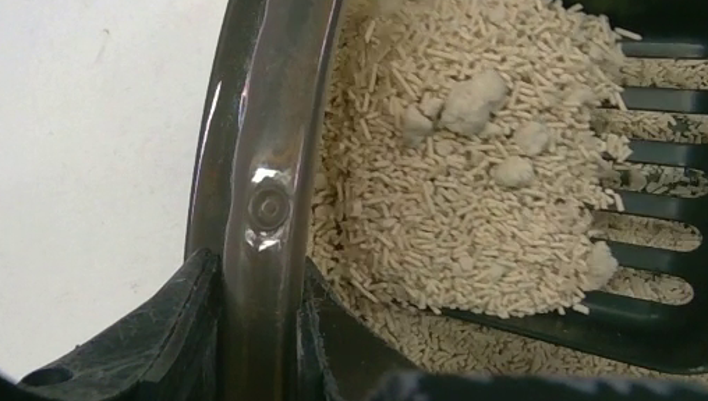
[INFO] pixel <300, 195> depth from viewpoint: 10.8 centimetres
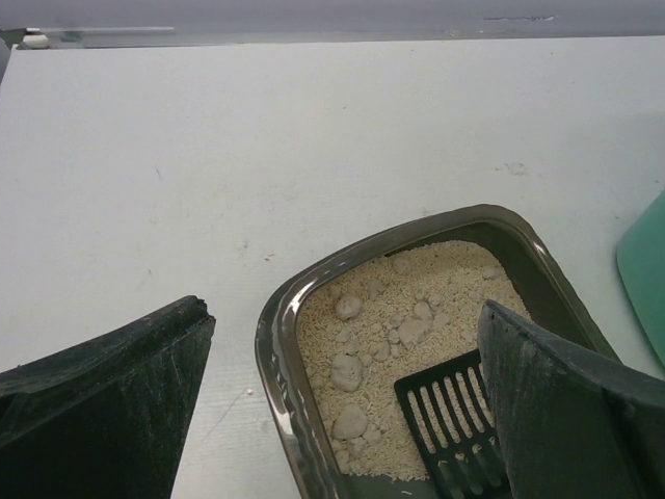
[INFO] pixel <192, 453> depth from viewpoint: 38.2 centimetres
